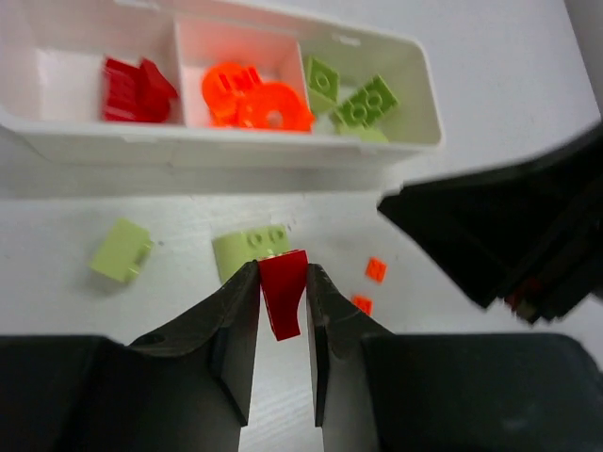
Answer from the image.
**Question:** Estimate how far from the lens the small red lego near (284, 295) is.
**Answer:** Roughly 14.4 cm from the viewpoint.

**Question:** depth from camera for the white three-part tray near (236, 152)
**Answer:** Around 23.2 cm.

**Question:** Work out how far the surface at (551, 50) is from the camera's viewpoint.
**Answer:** It's 52.0 cm away.

